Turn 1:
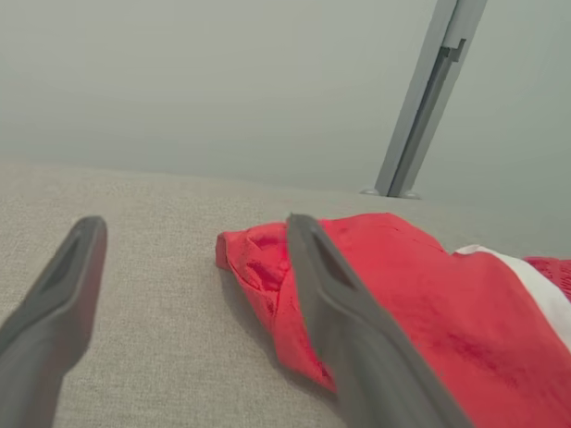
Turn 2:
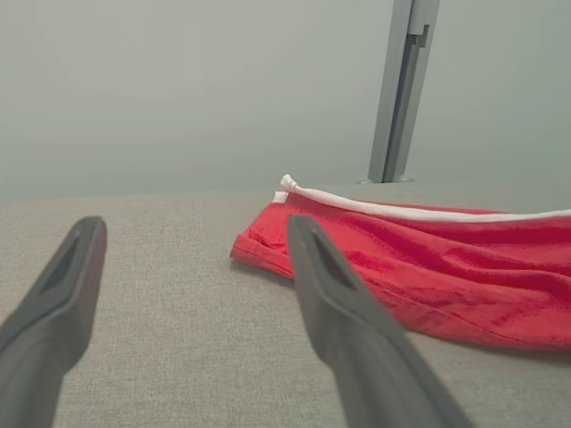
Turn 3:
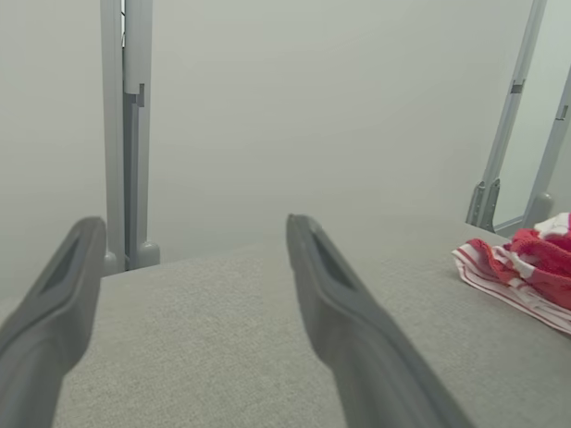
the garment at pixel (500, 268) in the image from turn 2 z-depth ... 0.326 m
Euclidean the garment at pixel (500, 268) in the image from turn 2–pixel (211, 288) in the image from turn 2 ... 0.194 m
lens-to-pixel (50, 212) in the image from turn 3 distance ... 0.622 m
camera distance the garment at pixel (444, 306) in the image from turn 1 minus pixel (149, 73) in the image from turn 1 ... -0.399 m
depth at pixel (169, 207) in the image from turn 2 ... 0.467 m
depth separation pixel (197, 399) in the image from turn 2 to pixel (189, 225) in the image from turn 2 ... 0.176 m
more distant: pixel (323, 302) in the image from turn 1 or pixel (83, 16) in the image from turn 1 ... pixel (83, 16) in the image from turn 1
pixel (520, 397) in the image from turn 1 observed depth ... 0.244 m
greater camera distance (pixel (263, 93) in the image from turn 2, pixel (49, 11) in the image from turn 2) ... pixel (263, 93) in the image from turn 2
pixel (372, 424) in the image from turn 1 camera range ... 0.069 m
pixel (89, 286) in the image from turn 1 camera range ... 0.082 m
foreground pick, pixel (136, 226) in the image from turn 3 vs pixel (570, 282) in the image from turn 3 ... pixel (570, 282) in the image from turn 3
